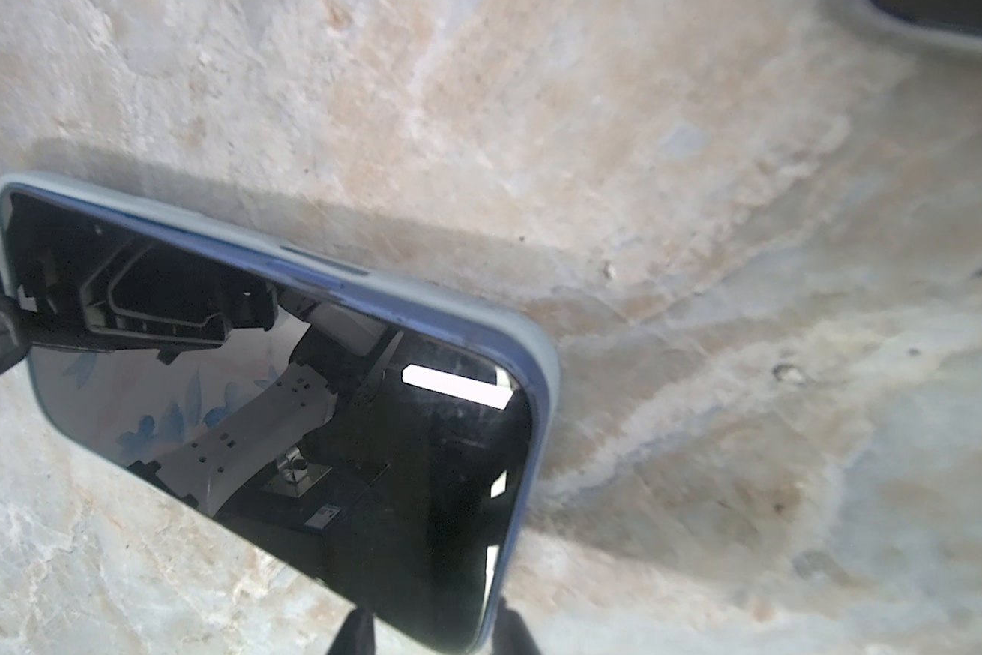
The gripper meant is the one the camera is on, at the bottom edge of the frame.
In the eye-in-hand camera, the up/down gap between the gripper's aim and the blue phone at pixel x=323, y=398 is 3.0 cm up.
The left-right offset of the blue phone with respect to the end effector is 2.2 cm to the left.
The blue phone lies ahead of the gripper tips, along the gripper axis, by 3.1 cm.
